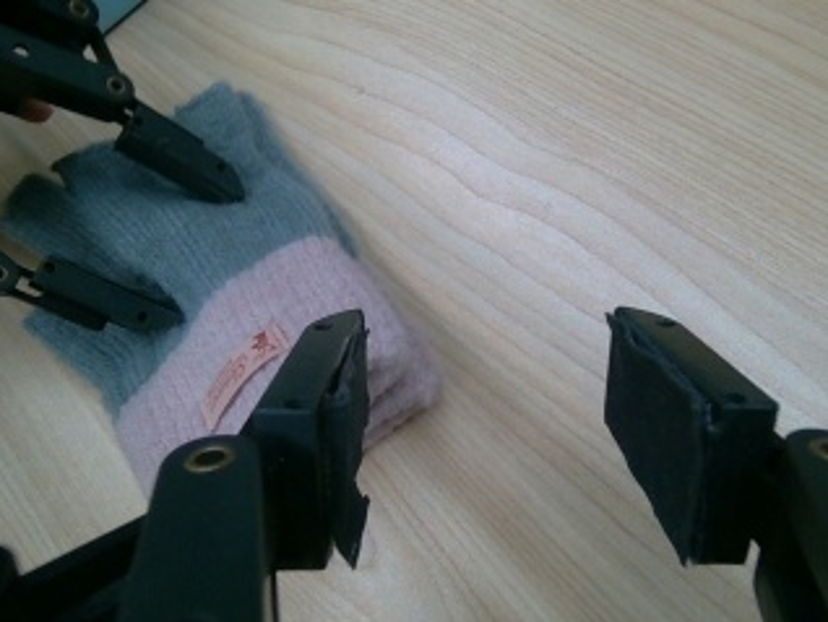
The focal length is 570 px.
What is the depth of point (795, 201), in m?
0.181
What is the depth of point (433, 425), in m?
0.172
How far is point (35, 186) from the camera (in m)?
0.210
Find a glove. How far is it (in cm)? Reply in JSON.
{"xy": [253, 264], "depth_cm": 17.9}
